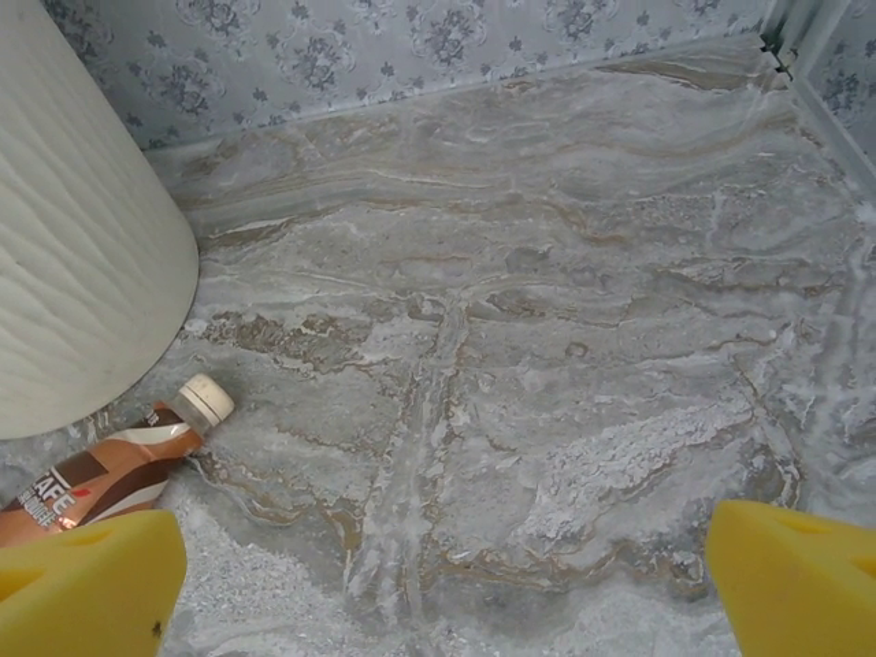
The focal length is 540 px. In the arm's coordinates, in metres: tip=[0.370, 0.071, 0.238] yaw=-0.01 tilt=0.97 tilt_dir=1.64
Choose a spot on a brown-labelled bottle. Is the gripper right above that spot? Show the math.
Brown-labelled bottle: at (103, 470)
Spot straight below the gripper: (493, 603)
Offset right in the picture ≈ -0.206 m
Offset up in the picture ≈ 0.065 m
Picture right, in the arm's axes = (cos(yaw), sin(yaw)) = (cos(-0.01), sin(-0.01)) = (1.000, -0.010)
Picture up, in the arm's axes = (-sin(yaw), cos(yaw)) = (0.010, 1.000)
Move = offset right × picture right + offset up × picture up = -0.206 × (1.000, -0.010) + 0.065 × (0.010, 1.000) = (-0.205, 0.067) m
Target = tip + move = (0.370, 0.071) + (-0.205, 0.067) = (0.165, 0.138) m
Length of the move = √((-0.205)² + 0.067²) = 0.216 m
Lined up (within 0.02 m)? 0.216 ≥ 0.02, so no
